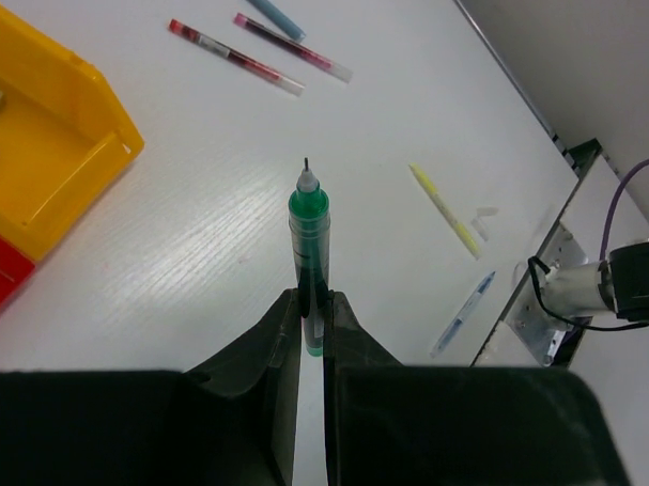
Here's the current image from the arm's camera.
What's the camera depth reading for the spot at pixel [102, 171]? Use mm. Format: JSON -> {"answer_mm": 306}
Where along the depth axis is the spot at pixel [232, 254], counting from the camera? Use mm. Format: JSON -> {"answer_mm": 372}
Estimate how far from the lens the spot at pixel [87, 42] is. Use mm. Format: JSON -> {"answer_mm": 359}
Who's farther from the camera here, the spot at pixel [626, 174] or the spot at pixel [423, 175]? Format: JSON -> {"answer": "spot at pixel [626, 174]"}
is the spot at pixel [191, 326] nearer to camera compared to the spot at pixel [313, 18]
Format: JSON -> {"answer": true}
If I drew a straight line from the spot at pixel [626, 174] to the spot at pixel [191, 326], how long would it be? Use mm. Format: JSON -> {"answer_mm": 751}
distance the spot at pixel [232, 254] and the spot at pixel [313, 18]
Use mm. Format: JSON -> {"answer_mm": 297}
